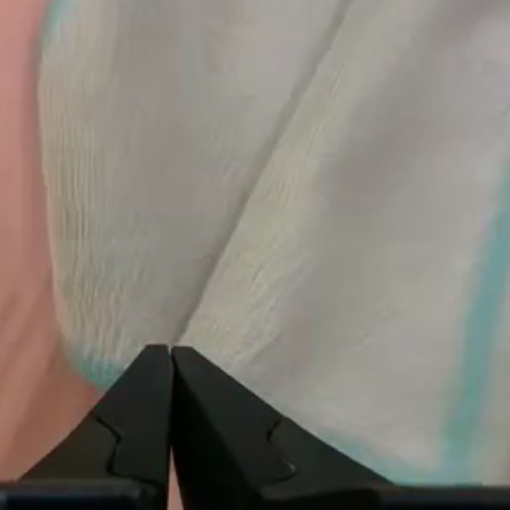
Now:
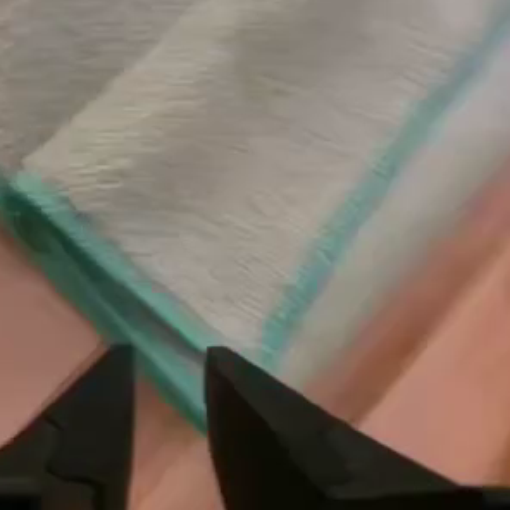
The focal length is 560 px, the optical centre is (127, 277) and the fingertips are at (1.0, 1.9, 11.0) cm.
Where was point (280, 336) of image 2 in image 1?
[461, 444]
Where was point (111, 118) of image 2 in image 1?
[237, 298]
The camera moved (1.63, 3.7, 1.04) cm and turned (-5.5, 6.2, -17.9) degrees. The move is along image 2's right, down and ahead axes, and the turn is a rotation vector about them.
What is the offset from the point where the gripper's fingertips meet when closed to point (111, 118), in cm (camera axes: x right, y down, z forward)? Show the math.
Match in image 1: (237, 298)
Lens distortion: small
With the camera's turn undone = (237, 298) rotated by (5.5, -6.2, 17.9) degrees = (173, 268)
Shift in y = 268 - 118 = 150 px
Pixels from centre = 268 - 277 = -9 px
Depth = (focal length × move down - pixels from centre × move ahead) / shift = (560 × 3.7 - (-9) × 1.04) / 150 = (2072 - (-9.36)) / 150 = 2081.36 / 150 = 13.9 cm
Right of the camera = (x - centre x) × depth / focal length = (111 - 127) × 13.9 / 560 = -0.4 cm
Down from the camera = (y - centre y) × depth / focal length = (118 - 277) × 13.9 / 560 = -3.9 cm
Offset = (right, down, depth) - fingertips = (-0.4, -3.9, 13.9) - (1.0, 1.9, 11.0) = (-1.4, -5.8, 2.9) cm
Between the fingers? no
